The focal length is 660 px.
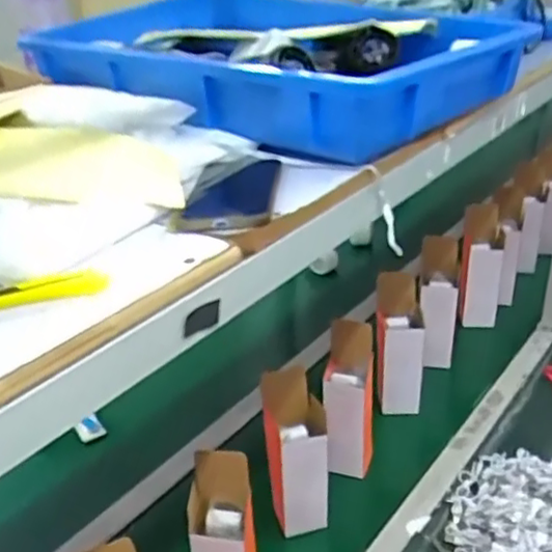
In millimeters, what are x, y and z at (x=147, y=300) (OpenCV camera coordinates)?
(-84, 16, 430)

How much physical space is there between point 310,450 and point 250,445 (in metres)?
0.308

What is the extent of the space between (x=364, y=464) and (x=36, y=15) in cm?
82.1

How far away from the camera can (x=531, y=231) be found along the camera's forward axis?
1.418m

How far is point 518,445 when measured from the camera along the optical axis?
1.028m

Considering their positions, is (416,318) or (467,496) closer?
(467,496)

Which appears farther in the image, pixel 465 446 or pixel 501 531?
pixel 465 446

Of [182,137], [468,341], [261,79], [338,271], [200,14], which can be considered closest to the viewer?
[261,79]

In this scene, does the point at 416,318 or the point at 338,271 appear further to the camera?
the point at 338,271

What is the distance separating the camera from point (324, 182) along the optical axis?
64.5 centimetres

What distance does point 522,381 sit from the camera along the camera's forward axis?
1175 mm

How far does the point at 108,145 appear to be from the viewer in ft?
1.920

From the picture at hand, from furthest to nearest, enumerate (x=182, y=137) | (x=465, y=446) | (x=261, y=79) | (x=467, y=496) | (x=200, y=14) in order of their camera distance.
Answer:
(x=200, y=14) → (x=465, y=446) → (x=467, y=496) → (x=182, y=137) → (x=261, y=79)

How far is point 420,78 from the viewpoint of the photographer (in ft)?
1.948

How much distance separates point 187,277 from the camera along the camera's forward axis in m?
0.456

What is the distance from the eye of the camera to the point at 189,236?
514mm

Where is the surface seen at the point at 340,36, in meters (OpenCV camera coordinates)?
(0.072, -0.266, 0.746)

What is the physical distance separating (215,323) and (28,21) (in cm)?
68.9

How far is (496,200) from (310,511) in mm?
738

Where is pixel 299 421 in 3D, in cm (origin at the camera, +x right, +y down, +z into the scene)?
(3.1, 19.3, 87.3)

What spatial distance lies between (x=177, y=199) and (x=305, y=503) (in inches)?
20.17

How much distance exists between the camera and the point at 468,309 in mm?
1348

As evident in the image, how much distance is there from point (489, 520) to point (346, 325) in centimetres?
32.0
